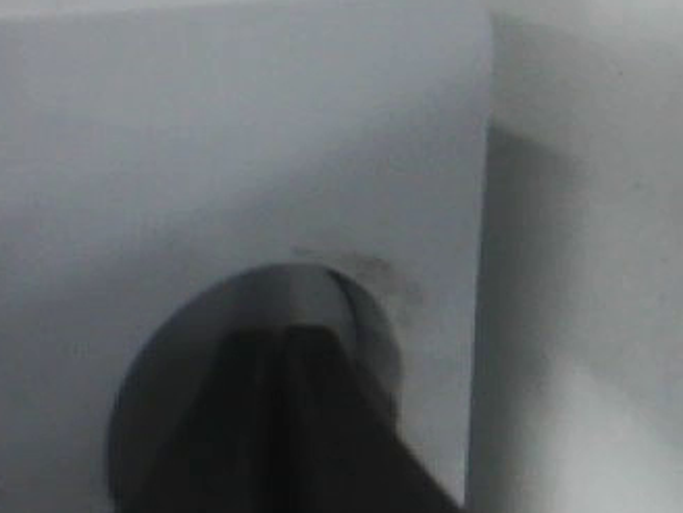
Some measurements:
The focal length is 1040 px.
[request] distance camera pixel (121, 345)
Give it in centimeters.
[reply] 10.0
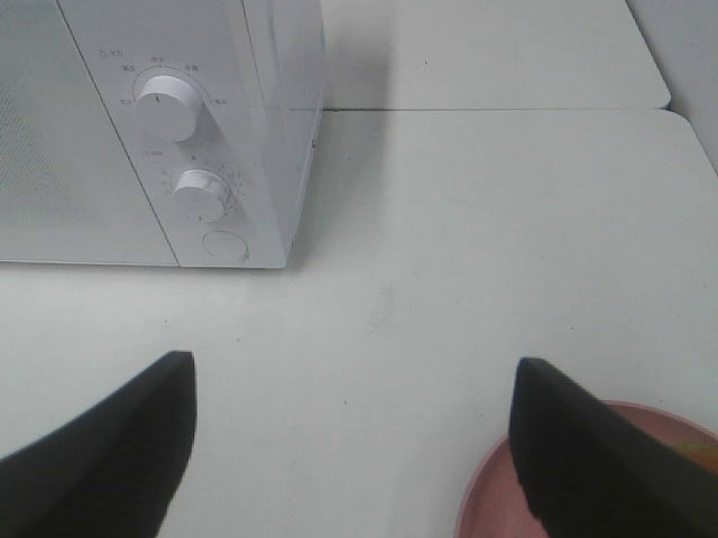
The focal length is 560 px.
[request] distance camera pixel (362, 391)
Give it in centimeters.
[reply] 40.1
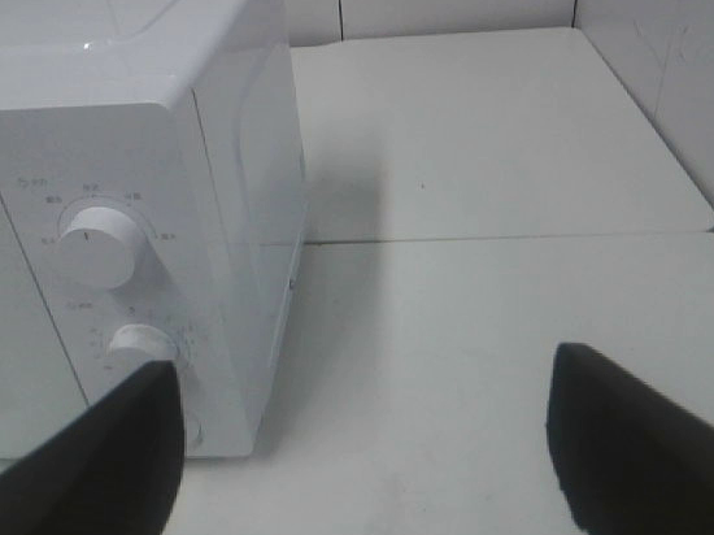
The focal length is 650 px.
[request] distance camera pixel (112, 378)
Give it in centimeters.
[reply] 10.0
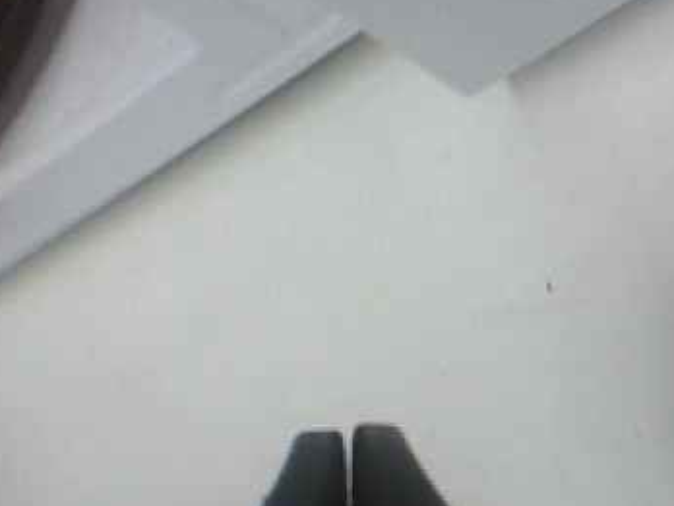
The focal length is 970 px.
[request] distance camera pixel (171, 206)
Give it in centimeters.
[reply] 27.9
